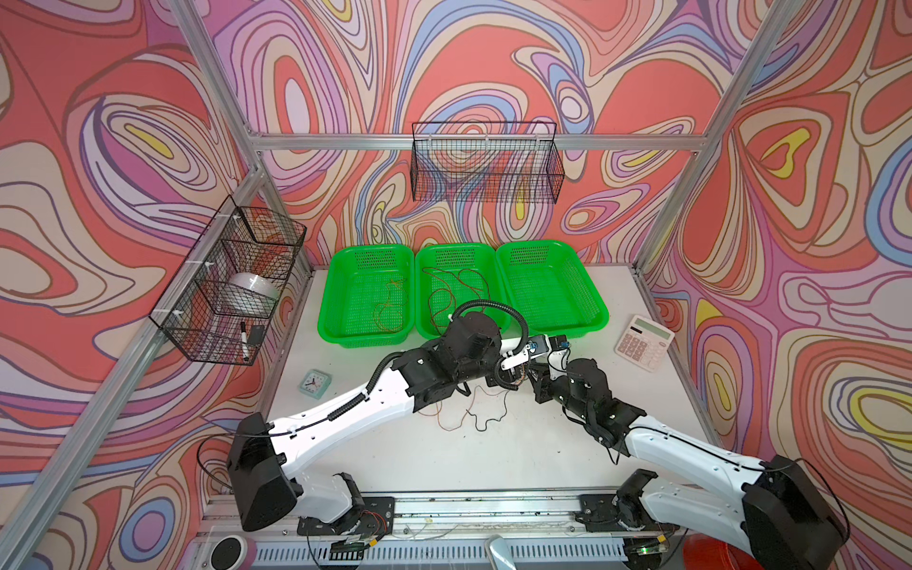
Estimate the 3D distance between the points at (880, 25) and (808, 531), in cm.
78.2
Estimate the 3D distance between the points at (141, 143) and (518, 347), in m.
0.751
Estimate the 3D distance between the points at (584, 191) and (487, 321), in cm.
71.4
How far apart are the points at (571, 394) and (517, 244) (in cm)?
63.2
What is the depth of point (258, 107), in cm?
86.2
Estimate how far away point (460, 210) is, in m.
1.119
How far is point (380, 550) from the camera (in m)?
0.706
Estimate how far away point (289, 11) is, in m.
0.735
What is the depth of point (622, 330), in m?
1.062
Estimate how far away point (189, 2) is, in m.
0.697
